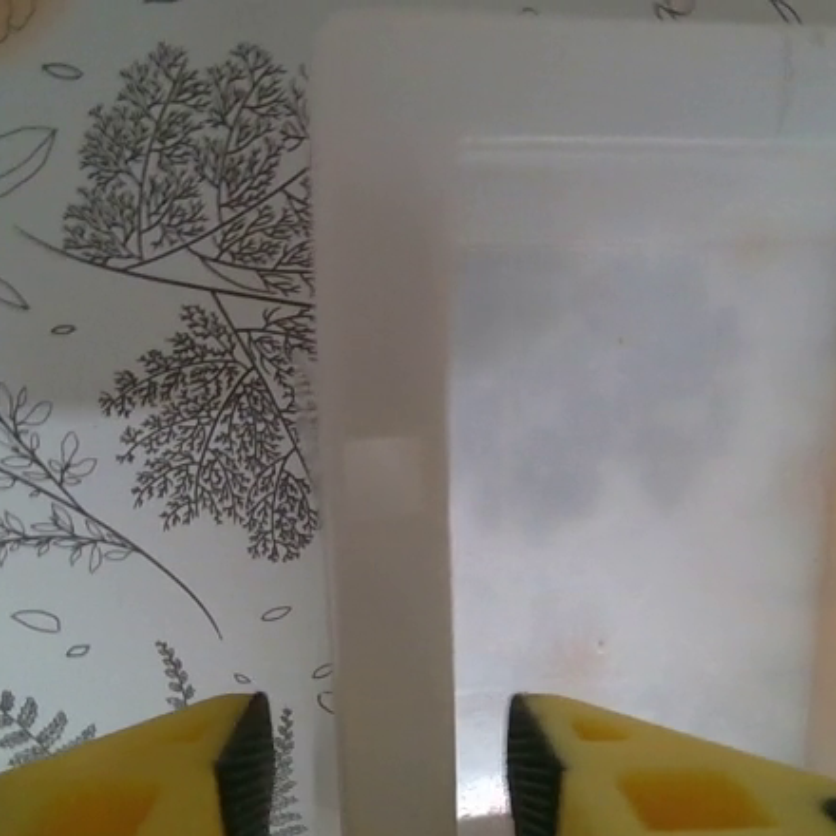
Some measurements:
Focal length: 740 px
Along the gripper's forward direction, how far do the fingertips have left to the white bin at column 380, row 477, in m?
0.054m

